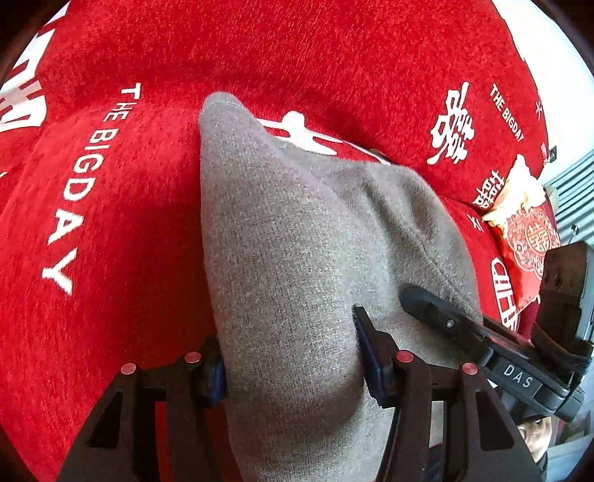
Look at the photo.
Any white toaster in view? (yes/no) no
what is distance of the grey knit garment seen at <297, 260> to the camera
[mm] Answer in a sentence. Looking through the camera, the grey knit garment seen at <297, 260> is about 98 millimetres away.
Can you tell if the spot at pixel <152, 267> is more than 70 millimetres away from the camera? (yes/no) yes
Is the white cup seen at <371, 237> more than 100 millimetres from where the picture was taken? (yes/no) I'd need a view that shows the white cup, and this one doesn't.
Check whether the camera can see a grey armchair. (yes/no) no
